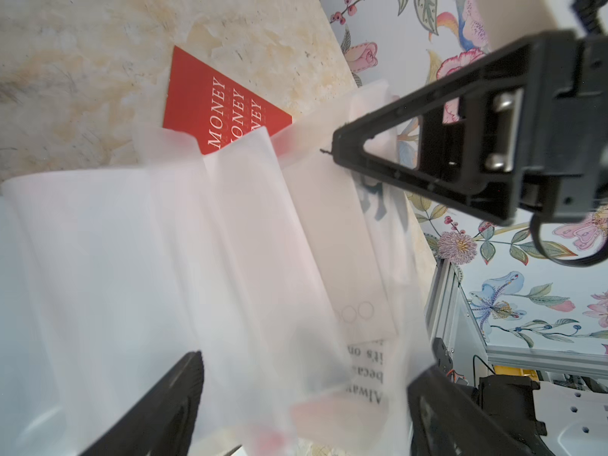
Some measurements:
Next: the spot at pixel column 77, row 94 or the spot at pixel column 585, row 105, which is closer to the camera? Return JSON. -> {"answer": "spot at pixel column 585, row 105"}
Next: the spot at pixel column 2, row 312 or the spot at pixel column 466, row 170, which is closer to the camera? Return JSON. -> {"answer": "spot at pixel column 466, row 170"}
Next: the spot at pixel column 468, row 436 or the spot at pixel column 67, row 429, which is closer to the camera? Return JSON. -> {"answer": "spot at pixel column 468, row 436"}
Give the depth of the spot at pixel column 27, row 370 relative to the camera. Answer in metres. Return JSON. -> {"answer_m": 0.138}
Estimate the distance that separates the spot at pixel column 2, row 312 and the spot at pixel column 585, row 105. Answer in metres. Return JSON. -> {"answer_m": 0.272}
